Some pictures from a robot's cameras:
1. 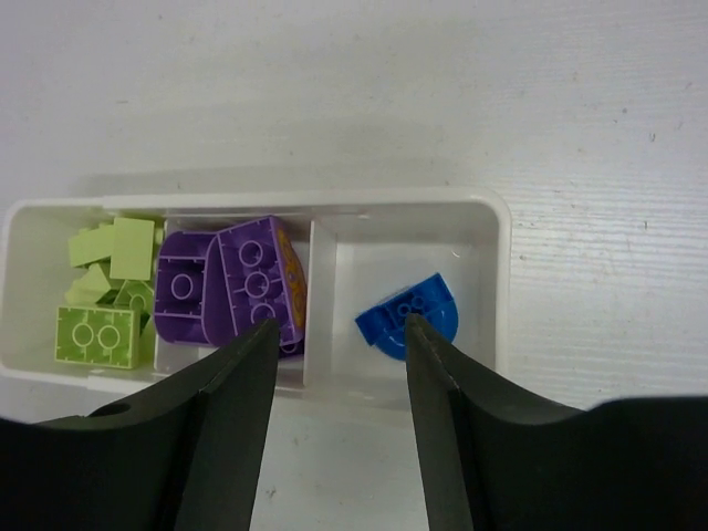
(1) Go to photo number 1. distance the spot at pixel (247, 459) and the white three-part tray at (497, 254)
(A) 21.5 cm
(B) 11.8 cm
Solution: B
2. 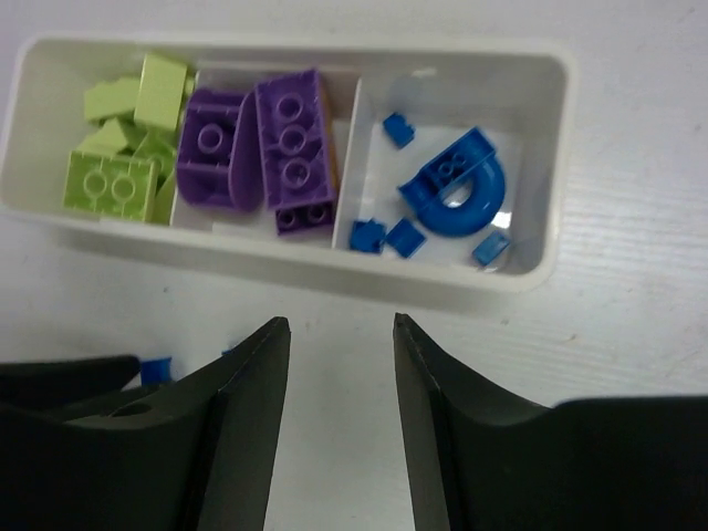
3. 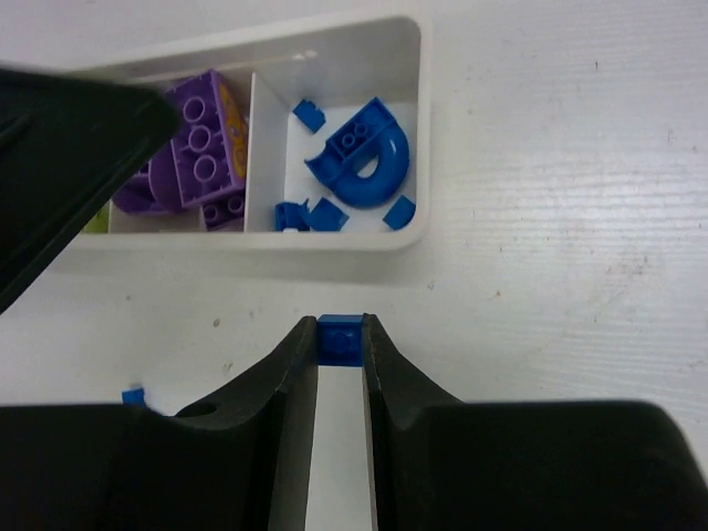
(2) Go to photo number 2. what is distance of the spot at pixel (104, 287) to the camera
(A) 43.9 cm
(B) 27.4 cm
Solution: B
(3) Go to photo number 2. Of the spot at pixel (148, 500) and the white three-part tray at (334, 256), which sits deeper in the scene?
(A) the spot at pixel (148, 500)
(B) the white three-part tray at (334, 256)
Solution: B
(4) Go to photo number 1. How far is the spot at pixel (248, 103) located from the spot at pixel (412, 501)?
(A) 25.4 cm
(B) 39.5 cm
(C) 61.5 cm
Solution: A
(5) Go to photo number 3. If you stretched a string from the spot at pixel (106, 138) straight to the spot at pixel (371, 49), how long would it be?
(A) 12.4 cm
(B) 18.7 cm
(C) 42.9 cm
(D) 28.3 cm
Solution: A
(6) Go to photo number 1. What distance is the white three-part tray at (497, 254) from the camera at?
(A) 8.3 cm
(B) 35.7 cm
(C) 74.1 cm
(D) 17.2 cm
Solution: D
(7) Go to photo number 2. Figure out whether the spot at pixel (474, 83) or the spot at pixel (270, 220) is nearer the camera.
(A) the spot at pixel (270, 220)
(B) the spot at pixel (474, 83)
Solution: B
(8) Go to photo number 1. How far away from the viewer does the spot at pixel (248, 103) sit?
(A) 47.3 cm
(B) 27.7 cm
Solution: B
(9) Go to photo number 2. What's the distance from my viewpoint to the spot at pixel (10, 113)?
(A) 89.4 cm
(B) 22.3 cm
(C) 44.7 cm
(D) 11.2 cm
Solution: B
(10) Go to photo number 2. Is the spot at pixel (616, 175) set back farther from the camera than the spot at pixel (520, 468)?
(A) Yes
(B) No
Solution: A
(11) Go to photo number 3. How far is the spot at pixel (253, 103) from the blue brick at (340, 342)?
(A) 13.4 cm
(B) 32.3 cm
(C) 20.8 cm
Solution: A
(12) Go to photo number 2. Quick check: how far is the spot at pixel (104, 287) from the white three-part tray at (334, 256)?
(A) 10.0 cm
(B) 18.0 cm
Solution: B
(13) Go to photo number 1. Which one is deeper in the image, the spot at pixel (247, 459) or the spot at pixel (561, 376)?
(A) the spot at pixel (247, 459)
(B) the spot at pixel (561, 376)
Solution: B
